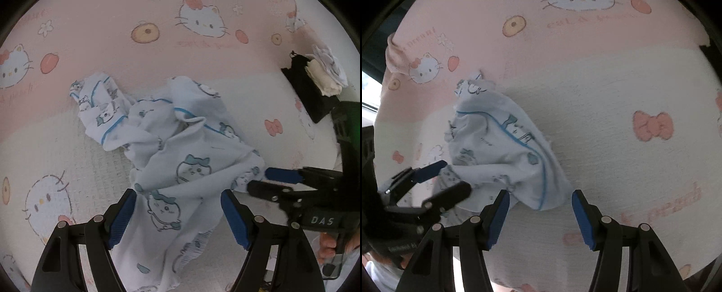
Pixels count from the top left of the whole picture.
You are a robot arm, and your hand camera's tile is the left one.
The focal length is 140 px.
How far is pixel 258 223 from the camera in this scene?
65 mm

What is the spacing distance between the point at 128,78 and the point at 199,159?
16.6 cm

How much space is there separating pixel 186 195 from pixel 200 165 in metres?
0.03

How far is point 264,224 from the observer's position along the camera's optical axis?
63 mm

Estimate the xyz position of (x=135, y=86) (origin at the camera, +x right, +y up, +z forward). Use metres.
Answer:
(-0.065, 0.095, 0.183)

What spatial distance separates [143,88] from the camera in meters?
0.18

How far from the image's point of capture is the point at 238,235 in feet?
0.23

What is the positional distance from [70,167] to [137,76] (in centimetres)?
16.4

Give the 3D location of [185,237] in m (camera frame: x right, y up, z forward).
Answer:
(0.006, -0.082, 0.112)

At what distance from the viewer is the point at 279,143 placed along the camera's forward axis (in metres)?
0.20

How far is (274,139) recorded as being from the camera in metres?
0.20

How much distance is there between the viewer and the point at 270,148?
7.47 inches

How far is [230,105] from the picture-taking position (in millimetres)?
201
